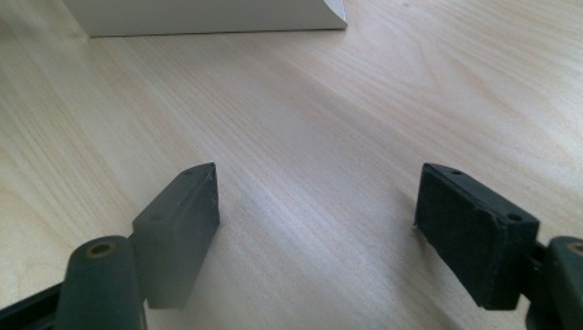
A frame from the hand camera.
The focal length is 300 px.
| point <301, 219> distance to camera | 10.6 centimetres. |
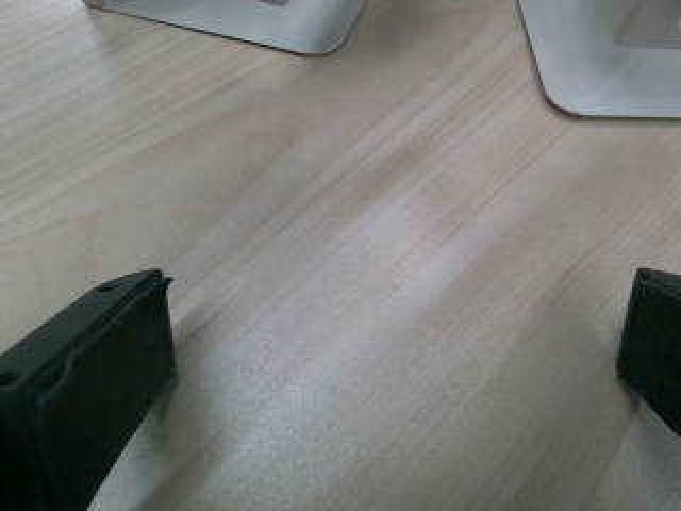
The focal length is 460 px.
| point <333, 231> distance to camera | 11.1 centimetres. |
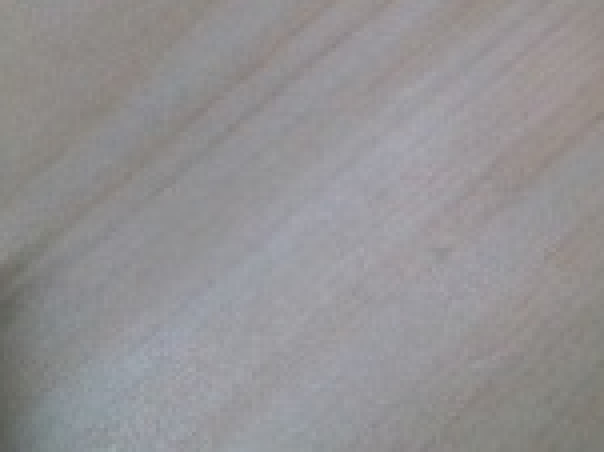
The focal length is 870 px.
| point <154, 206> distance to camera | 10.9 centimetres. |
